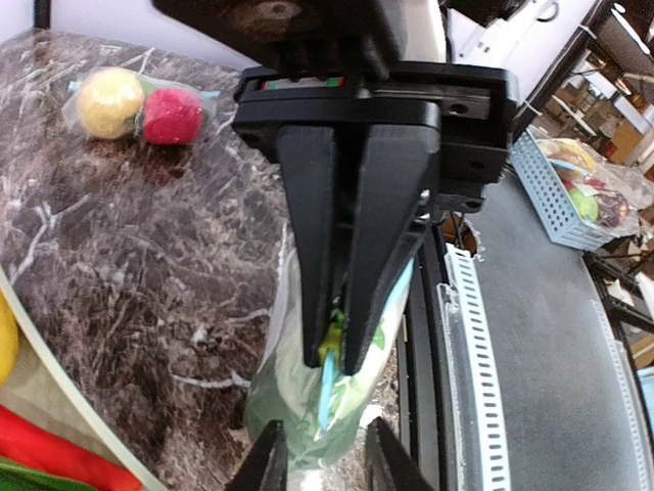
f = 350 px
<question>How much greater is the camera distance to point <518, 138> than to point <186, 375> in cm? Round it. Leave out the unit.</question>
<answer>41</answer>
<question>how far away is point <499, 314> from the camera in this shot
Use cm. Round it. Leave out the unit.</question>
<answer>38</answer>
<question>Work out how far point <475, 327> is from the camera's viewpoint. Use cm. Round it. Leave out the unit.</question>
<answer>35</answer>
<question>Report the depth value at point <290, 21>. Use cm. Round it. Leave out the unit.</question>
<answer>6</answer>
